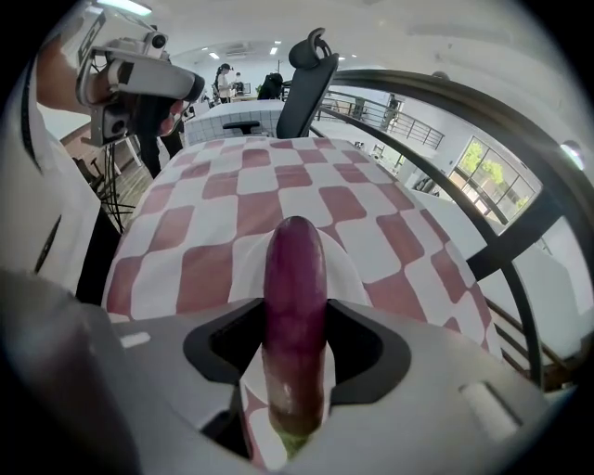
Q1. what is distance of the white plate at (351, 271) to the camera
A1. 150 mm

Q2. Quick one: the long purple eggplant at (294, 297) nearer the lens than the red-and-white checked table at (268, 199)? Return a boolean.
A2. true

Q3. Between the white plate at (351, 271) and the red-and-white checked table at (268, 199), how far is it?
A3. 158 mm

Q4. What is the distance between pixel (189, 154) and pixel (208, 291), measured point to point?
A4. 423 mm

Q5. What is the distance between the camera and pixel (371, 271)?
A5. 154 mm

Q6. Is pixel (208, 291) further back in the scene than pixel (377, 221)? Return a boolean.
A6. false

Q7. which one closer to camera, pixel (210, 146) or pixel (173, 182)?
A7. pixel (173, 182)

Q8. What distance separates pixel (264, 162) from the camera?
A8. 292 mm

